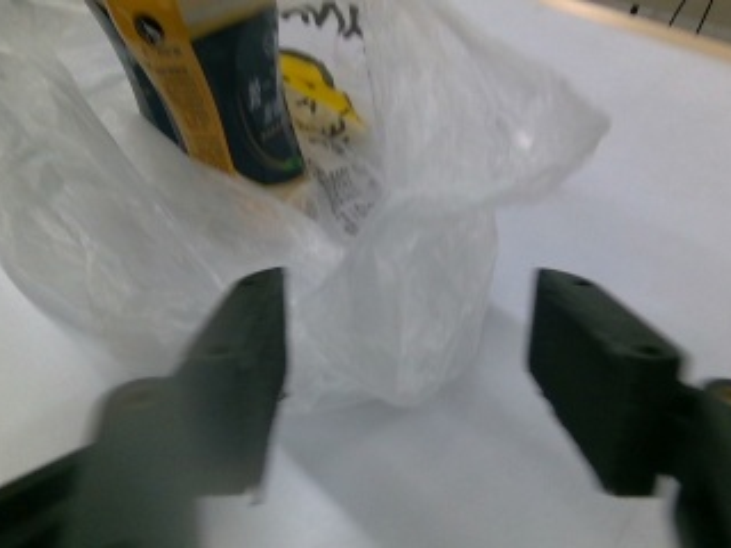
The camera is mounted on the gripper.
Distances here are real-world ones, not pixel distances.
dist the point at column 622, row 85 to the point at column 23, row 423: 38.1 cm.
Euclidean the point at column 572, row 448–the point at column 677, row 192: 16.0 cm.
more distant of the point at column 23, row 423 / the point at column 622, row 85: The point at column 622, row 85.
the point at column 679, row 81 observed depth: 32.8 cm.
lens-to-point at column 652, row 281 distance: 22.4 cm.
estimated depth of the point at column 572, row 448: 17.8 cm.
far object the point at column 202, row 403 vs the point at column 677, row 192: The point at column 677, row 192.
